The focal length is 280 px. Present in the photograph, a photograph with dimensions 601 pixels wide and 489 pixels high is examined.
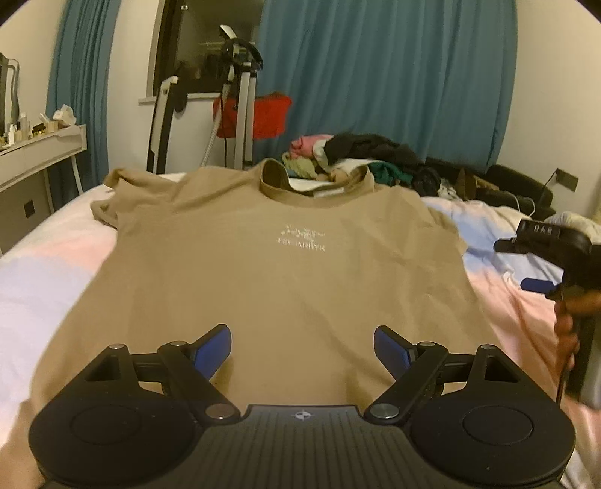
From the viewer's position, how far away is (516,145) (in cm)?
144.8

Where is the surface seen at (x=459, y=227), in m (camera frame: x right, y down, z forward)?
(0.311, -0.072, 0.502)

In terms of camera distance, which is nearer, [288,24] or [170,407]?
[170,407]

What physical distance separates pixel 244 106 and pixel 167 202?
0.678 m

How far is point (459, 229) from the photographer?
19.46 inches

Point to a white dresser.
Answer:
(33, 158)

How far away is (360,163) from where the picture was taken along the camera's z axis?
1136mm

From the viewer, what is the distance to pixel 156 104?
1050 mm

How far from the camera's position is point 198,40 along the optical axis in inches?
48.21

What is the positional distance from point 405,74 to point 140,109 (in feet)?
5.233

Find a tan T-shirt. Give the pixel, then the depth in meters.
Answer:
[285,271], 0.302 meters

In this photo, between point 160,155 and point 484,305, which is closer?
point 484,305

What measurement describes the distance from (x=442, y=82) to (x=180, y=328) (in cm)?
187.2

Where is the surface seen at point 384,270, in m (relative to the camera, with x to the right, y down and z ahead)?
(0.091, 0.009, 0.315)

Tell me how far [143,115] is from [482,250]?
1783 millimetres

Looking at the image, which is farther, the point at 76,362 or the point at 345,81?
the point at 345,81

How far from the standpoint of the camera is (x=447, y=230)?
0.386m

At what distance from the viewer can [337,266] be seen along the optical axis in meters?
0.317

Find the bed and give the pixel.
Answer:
(49, 263)

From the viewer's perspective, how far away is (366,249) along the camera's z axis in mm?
349
